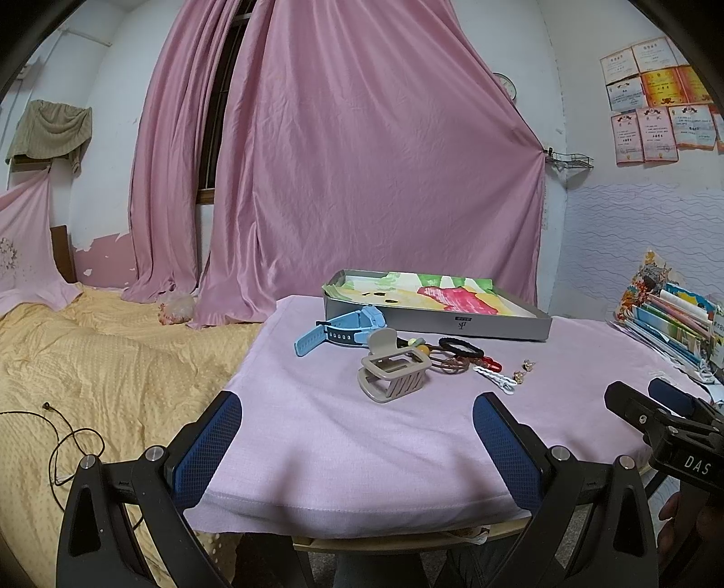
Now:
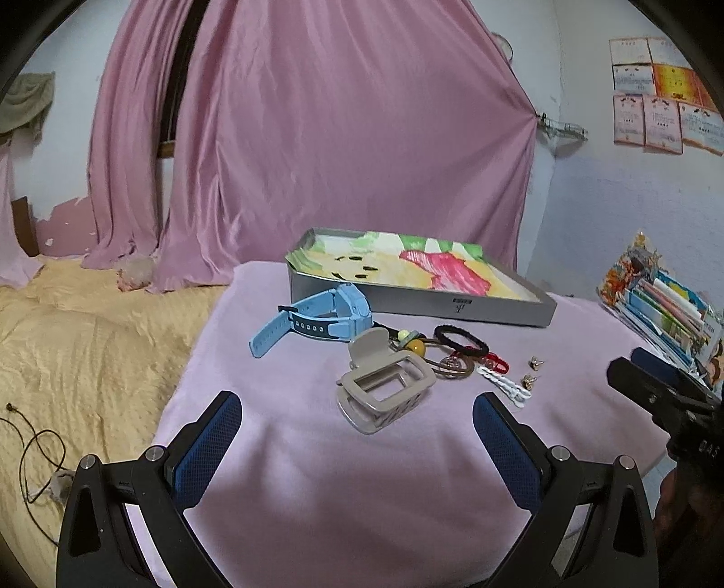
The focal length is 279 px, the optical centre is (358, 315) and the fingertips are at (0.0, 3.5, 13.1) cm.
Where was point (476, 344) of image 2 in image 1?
[473, 350]
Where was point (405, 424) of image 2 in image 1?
[409, 398]
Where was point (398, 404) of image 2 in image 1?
[402, 375]
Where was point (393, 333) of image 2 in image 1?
[404, 342]
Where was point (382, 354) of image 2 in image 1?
[392, 346]
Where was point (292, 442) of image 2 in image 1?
[325, 400]
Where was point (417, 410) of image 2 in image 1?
[420, 390]
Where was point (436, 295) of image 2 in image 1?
[441, 314]
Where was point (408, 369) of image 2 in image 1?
[411, 356]
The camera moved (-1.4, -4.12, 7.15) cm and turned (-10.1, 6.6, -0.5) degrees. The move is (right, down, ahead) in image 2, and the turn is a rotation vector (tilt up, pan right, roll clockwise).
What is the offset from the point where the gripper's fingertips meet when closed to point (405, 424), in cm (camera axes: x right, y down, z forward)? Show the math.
Same point in image 1: (409, 398)
Lens distortion: small
With the camera's turn undone = (409, 398) rotated by (10.1, -6.6, 0.5) degrees = (375, 346)
Shift in y = 346 - 424 = -78 px
Pixels from centre = 346 - 315 = 31 px
Depth = (focal length · move down - pixels from centre · move ahead) / shift = (279 · (-4.12) - 31 · 7.15) / (-78) = (-1149.48 - 221.65) / (-78) = -1371.13 / (-78) = 17.6 cm
Right of the camera ≈ 3.2 cm
Down from the camera ≈ 7.4 cm
From the fingertips = (right, down, depth) - fingertips = (3.2, 7.4, 17.6) - (0.0, 3.5, 13.1) = (3.2, 3.9, 4.5) cm
Is that point where the fingertips would close? no
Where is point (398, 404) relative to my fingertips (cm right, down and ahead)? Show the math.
Same point in image 1: (402, 375)
Lens distortion: small
With the camera's turn undone = (402, 375) rotated by (10.1, -6.6, 0.5) degrees = (369, 325)
Shift in y = 325 - 404 = -79 px
Pixels from centre = 325 - 315 = 10 px
Depth = (focal length · move down - pixels from centre · move ahead) / shift = (279 · (-4.12) - 10 · 7.15) / (-79) = (-1149.48 - 71.5) / (-79) = -1220.98 / (-79) = 15.5 cm
Right of the camera ≈ 2.3 cm
Down from the camera ≈ 5.1 cm
From the fingertips = (right, down, depth) - fingertips = (2.3, 5.1, 15.5) - (0.0, 3.5, 13.1) = (2.3, 1.6, 2.4) cm
Is that point where the fingertips would close? no
